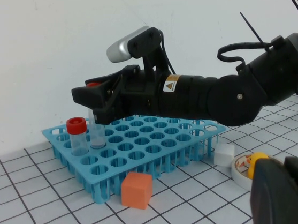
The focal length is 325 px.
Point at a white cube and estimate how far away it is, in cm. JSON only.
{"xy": [225, 154], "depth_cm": 58.4}
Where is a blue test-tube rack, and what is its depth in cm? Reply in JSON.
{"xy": [143, 147], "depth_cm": 53.8}
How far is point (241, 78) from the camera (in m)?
0.387
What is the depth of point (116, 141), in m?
0.581
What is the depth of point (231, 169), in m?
0.564
